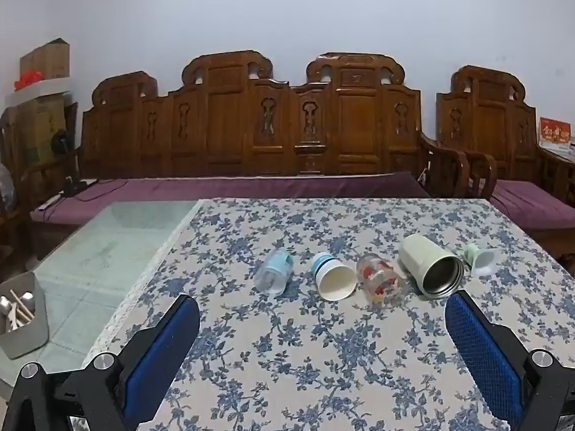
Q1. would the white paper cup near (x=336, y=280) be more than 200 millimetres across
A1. No

